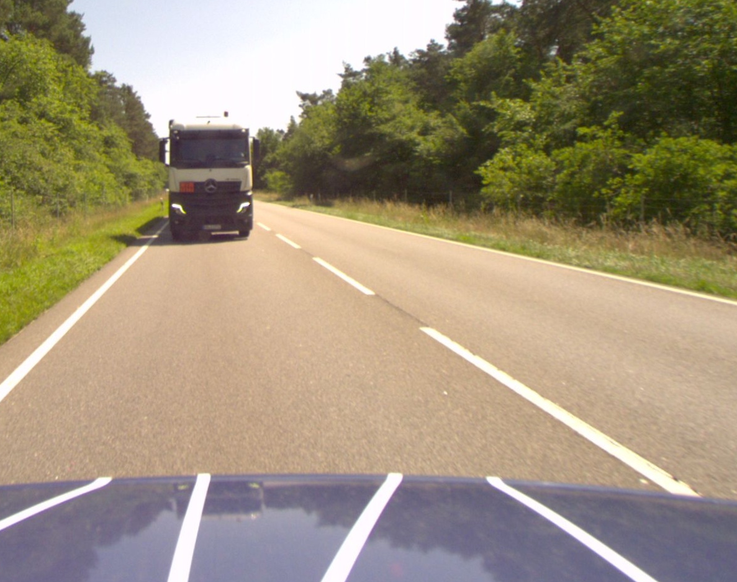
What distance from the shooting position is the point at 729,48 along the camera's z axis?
23929 mm

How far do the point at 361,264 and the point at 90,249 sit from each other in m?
6.75

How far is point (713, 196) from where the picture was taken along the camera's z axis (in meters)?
19.3

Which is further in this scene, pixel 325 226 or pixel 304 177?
pixel 304 177

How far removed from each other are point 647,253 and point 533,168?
12896 millimetres

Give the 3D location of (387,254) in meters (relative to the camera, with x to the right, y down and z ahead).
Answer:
(0.29, -0.86, 13.66)

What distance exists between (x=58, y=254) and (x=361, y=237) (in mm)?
8817

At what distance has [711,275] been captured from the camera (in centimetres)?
1118

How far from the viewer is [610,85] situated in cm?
2535

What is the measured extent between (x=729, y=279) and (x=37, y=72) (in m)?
27.9

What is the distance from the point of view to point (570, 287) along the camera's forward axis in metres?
9.97

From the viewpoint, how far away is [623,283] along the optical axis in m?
10.4

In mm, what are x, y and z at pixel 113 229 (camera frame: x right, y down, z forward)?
(-9477, -2108, 19517)

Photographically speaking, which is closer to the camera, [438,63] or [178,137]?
[178,137]

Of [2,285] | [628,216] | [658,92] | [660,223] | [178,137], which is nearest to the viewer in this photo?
[2,285]

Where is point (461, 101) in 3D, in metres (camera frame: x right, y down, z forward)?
(6.39, -14.06, 43.78)

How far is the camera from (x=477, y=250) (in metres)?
14.4

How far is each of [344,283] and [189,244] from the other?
24.9ft

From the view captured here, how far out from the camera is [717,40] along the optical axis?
80.1 ft

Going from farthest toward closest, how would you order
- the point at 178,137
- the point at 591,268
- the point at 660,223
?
the point at 660,223 > the point at 178,137 > the point at 591,268

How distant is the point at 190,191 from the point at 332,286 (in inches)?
298

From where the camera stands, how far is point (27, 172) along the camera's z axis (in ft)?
74.3
